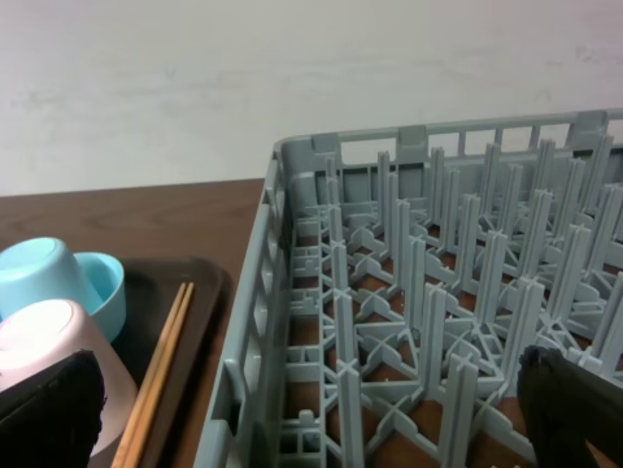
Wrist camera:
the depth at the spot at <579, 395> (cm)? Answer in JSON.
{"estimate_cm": 7.6}
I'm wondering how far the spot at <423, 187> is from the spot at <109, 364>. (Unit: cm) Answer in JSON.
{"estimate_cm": 35.0}
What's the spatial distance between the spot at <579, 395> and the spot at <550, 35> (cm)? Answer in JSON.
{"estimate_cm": 56.9}
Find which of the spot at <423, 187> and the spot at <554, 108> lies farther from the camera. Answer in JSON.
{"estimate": "spot at <554, 108>"}
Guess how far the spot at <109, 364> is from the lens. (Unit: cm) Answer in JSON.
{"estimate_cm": 27.0}
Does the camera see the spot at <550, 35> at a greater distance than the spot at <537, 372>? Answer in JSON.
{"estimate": true}
